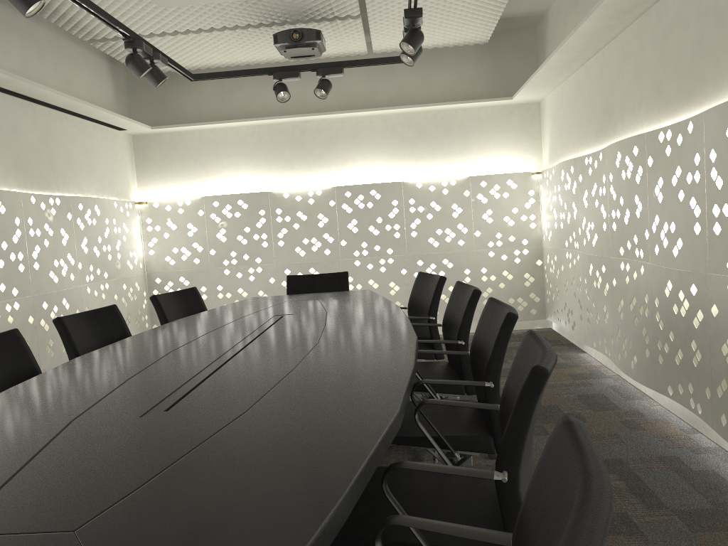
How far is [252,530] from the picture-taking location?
0.85 meters

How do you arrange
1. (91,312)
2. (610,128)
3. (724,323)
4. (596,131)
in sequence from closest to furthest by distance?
(724,323), (91,312), (610,128), (596,131)

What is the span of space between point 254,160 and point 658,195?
371cm

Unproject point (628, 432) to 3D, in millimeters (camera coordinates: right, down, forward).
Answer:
(1235, 746, 2949)

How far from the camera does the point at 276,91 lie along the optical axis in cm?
403

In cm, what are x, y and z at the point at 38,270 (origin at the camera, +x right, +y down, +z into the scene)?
(-209, -2, 404)

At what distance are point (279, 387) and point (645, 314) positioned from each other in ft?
7.74

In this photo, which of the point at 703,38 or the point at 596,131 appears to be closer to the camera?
the point at 703,38

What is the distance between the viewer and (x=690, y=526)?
2056mm

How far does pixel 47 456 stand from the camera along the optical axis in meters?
1.21

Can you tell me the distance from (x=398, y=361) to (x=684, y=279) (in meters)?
1.61

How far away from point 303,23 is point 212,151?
1.77 m

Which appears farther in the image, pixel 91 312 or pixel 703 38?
pixel 91 312

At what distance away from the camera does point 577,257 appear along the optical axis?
452 centimetres

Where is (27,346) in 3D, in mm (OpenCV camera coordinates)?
(-1288, 282, 2413)

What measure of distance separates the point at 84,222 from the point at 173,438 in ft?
12.7

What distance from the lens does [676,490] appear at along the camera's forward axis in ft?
7.62

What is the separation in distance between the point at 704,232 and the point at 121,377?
2275 mm

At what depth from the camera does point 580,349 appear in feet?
15.6

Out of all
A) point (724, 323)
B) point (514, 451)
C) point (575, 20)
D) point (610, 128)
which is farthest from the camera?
point (575, 20)

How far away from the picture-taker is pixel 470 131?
563cm

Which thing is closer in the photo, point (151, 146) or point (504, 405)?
point (504, 405)

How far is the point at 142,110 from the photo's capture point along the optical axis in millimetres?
5777
